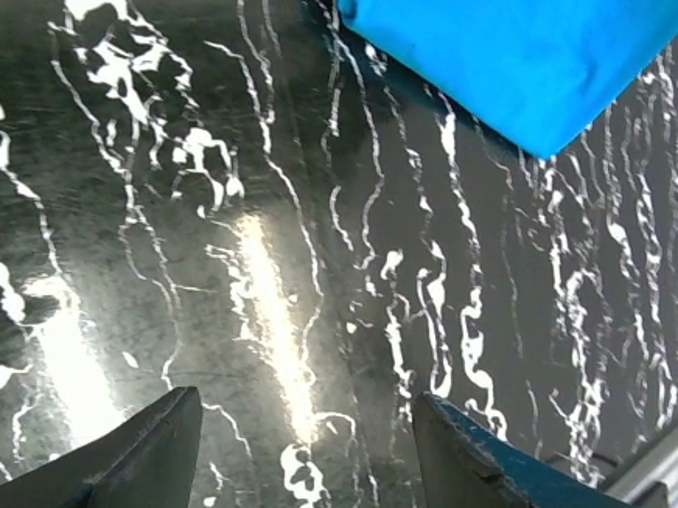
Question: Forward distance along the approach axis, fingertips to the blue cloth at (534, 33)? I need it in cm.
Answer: 32 cm.

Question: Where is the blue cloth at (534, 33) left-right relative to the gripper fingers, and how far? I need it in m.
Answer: Right: 0.15 m.

